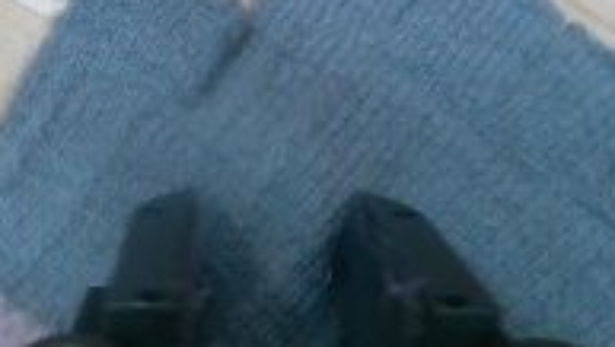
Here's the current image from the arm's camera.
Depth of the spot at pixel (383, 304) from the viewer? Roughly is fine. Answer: 80 mm
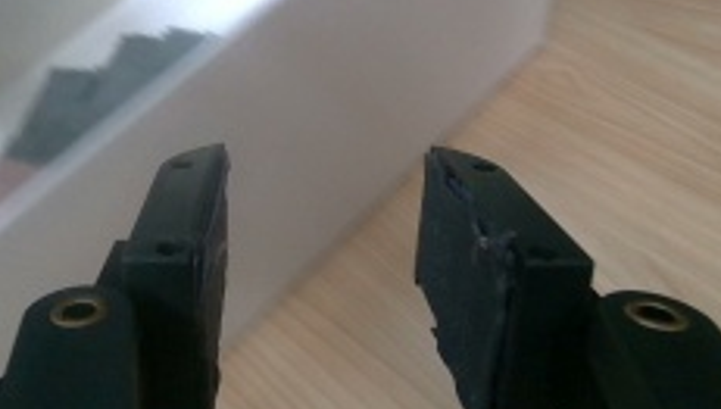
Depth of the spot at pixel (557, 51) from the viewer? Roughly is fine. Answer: 341 mm
